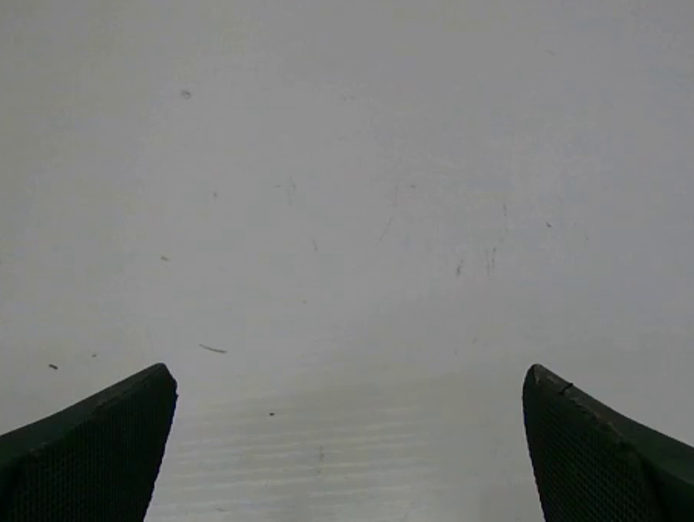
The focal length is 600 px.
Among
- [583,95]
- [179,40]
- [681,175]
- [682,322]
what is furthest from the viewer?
[179,40]

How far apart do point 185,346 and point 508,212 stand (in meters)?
0.165

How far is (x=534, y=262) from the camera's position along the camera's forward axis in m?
0.276

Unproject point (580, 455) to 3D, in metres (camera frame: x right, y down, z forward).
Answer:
(0.041, 0.034, 0.102)

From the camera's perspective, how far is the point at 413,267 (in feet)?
0.919

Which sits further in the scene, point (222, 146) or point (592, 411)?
point (222, 146)

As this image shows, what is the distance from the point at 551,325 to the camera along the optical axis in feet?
0.840

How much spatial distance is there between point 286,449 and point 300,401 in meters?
0.021

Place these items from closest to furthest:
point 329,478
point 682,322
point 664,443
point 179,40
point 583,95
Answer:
point 664,443, point 329,478, point 682,322, point 583,95, point 179,40

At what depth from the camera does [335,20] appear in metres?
0.391

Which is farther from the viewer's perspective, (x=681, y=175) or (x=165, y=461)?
(x=681, y=175)

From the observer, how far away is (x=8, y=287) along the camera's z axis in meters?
0.294

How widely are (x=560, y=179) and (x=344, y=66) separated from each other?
0.477ft

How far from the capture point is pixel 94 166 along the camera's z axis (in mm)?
336

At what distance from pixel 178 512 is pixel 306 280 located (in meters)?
0.113

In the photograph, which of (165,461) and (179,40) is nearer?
(165,461)

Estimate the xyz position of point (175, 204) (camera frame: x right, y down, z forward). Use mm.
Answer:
(-88, -29, 315)

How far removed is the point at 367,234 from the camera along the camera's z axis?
0.293 metres

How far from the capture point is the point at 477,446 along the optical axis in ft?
0.752

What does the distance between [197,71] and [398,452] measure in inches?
10.30

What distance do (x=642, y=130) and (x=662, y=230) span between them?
0.216 feet

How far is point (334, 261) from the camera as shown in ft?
0.940

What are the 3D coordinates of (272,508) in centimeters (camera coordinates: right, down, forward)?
(-2.8, 9.4, 22.3)
